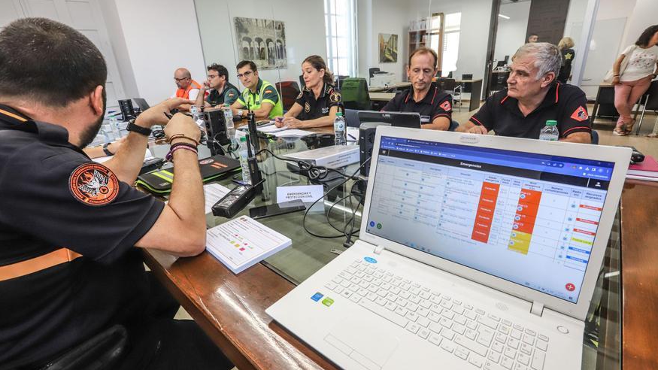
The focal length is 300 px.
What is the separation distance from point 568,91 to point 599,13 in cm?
605

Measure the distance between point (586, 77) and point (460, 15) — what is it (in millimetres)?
2961

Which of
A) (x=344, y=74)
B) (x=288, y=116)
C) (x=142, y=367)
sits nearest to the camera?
(x=142, y=367)

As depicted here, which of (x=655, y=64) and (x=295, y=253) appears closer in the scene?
(x=295, y=253)

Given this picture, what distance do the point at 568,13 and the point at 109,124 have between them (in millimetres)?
7564

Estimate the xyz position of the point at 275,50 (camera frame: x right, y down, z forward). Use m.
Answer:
(-1.01, -2.56, 5.59)

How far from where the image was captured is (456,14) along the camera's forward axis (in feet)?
22.8

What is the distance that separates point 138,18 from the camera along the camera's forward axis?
4272mm

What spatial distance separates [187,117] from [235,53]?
189 inches

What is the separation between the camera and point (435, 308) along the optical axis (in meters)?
0.53

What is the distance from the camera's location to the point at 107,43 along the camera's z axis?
15.7 feet

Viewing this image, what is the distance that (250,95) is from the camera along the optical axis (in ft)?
11.8

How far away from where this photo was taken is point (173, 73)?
480 centimetres

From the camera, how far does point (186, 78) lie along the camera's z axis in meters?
4.11

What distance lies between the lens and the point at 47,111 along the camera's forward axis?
2.27ft

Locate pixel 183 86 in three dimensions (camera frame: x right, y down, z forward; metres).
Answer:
(-2.08, -1.40, 4.20)

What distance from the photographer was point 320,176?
1183mm

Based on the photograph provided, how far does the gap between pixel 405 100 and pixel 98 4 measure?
17.2 ft

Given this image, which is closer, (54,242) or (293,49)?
(54,242)

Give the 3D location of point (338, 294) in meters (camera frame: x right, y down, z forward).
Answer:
(0.02, 0.21, 0.57)

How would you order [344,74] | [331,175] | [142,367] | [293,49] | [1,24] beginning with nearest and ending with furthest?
[142,367] → [331,175] → [1,24] → [293,49] → [344,74]

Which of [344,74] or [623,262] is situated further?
[344,74]

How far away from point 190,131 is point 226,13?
5.02m
